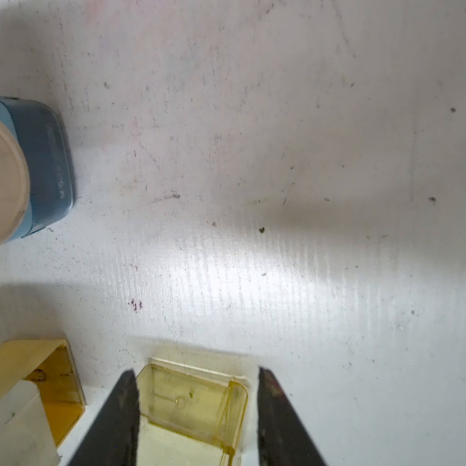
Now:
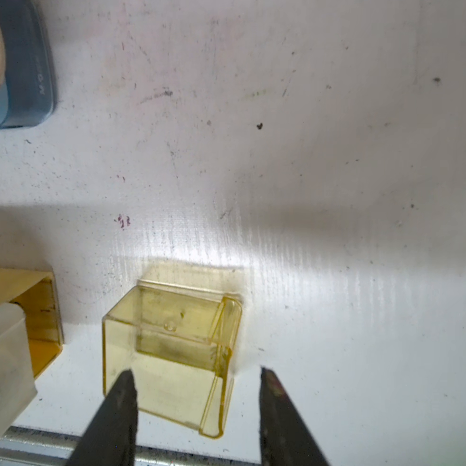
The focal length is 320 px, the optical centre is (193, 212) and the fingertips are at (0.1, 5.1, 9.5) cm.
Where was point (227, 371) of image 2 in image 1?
[234, 448]
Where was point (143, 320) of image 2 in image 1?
[155, 394]
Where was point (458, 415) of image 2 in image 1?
out of view
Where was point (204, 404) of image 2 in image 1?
out of view
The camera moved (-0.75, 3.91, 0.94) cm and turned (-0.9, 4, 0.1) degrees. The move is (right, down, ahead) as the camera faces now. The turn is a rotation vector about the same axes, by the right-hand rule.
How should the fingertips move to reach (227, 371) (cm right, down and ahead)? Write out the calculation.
Same point in image 1: (234, 448)
Lens distortion: small, but non-square pixels can throw off triangulation
Depth: about 14.9 cm
Right of the camera: about 1.6 cm
Down from the camera: about 6.9 cm
Offset = (right, down, depth) - fingertips = (1.6, 6.9, 14.9) - (0.1, 5.1, 9.5) = (1.5, 1.8, 5.4) cm
Between the fingers? no
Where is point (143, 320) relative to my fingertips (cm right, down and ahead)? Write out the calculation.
Same point in image 1: (155, 394)
Lens distortion: small
With the camera's turn undone = (155, 394) rotated by (0.9, -4, -0.1) degrees = (133, 389)
Disparity in y = 389 - 320 = 69 px
Pixels from centre = 389 - 212 = 177 px
Depth = (focal length * move down - pixels from centre * move ahead) / disparity = (320 * 3.91 - 177 * 0.94) / 69 = (1251.2 - 166.38) / 69 = 1084.82 / 69 = 15.7 cm
Right of the camera: about -2.5 cm
Down from the camera: about 4.9 cm
Offset = (right, down, depth) - fingertips = (-2.5, 4.9, 15.7) - (0.1, 5.1, 9.5) = (-2.6, -0.2, 6.2) cm
Between the fingers? no
